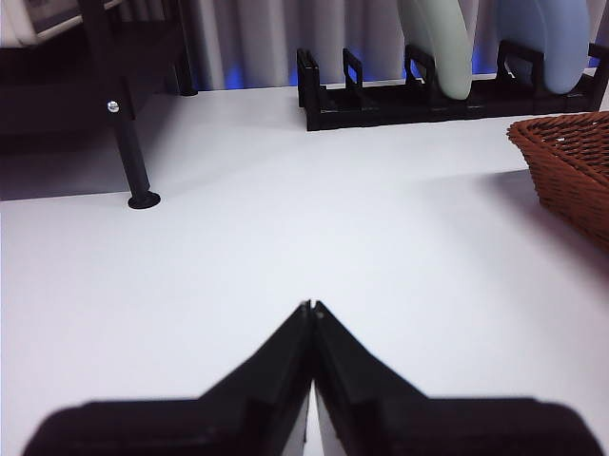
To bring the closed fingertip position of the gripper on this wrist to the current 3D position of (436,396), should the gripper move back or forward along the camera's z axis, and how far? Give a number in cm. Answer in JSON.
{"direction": "forward", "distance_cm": 9.4}

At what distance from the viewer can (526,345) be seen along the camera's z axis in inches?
10.01

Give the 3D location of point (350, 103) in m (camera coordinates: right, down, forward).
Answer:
(0.053, -0.170, 0.585)

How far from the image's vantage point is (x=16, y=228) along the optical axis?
375 millimetres

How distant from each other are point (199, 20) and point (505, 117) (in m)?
0.479

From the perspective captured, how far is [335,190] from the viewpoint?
0.420 m

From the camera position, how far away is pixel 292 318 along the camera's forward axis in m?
0.115

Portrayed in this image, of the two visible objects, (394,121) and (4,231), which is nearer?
(4,231)

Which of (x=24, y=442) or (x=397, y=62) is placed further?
(x=397, y=62)

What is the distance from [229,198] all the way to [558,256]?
0.280 metres

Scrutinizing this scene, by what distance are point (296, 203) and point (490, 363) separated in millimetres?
217

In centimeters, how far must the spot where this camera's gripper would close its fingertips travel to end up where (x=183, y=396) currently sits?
13.5

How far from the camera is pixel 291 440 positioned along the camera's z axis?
3.59 inches

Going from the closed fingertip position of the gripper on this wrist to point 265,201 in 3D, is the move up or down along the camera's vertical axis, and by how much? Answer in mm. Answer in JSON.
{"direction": "up", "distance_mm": 52}

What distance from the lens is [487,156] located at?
0.478m

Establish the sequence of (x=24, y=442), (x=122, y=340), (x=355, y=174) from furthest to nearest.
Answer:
(x=355, y=174) → (x=122, y=340) → (x=24, y=442)

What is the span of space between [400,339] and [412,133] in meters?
0.348

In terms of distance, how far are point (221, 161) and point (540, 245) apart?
0.328 m

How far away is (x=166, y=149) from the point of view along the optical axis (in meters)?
0.517

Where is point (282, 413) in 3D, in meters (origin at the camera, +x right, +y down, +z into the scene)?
(-0.005, 0.034, 0.079)

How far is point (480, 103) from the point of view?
576 millimetres

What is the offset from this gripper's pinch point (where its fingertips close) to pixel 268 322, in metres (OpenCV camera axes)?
(-0.027, 0.033, 0.142)

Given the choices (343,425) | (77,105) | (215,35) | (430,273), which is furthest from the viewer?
(215,35)

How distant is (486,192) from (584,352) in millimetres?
193

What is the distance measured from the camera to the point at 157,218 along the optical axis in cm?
38.1

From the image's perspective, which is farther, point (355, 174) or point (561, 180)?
point (355, 174)

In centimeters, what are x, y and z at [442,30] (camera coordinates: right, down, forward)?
(15.0, -22.6, 49.5)
